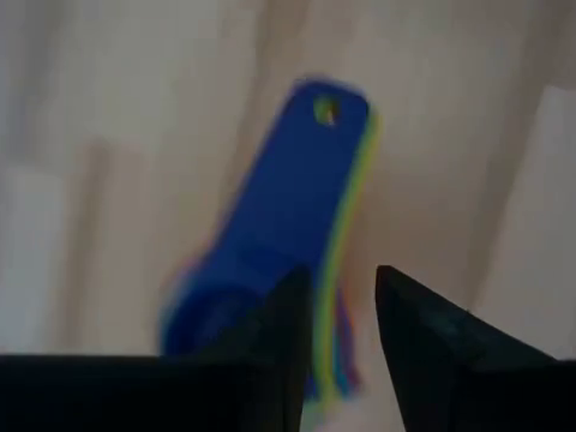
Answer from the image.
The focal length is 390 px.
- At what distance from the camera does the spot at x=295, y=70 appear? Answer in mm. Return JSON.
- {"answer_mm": 187}
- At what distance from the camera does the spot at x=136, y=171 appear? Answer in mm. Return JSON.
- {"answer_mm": 207}
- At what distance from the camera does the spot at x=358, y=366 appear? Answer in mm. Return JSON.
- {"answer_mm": 192}
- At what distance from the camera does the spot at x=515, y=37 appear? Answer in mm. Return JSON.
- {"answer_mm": 167}
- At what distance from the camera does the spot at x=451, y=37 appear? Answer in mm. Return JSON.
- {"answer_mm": 172}
